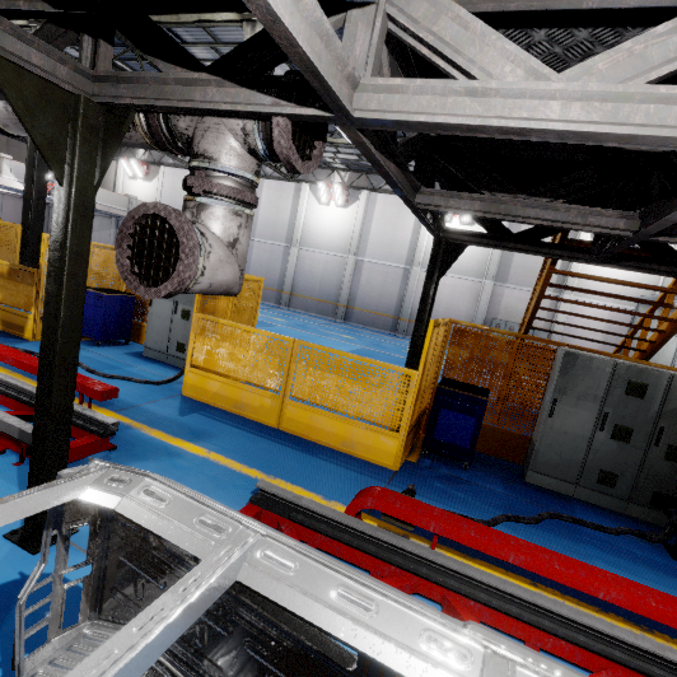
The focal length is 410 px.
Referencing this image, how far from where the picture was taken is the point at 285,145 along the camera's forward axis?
2.50m

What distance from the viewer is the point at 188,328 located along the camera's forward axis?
342 inches

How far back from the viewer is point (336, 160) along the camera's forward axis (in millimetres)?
23781

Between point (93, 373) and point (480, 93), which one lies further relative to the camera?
point (93, 373)

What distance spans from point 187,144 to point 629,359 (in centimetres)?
693

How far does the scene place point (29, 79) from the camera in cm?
257

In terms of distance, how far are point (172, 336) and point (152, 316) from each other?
0.71m

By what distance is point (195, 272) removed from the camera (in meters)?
2.60

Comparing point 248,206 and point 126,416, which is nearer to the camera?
point 248,206

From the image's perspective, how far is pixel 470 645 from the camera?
2.77 ft

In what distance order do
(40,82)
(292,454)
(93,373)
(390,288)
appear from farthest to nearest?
(390,288) > (93,373) > (292,454) > (40,82)

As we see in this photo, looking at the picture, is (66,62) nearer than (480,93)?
No

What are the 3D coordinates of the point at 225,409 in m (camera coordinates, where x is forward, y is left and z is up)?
(6.94, 1.92, -1.21)

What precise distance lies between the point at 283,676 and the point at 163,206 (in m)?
2.38

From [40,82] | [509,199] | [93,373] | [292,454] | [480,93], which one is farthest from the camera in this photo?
[93,373]

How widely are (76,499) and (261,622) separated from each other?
683 mm

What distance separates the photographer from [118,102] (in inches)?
110

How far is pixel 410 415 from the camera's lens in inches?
229

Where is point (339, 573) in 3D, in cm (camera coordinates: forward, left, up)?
(98, 0, -57)

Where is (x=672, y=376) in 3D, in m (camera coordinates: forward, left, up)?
(5.66, -4.70, -0.53)

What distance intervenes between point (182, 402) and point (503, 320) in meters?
19.3

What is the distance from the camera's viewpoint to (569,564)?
132 inches

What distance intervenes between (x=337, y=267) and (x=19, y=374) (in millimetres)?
20100
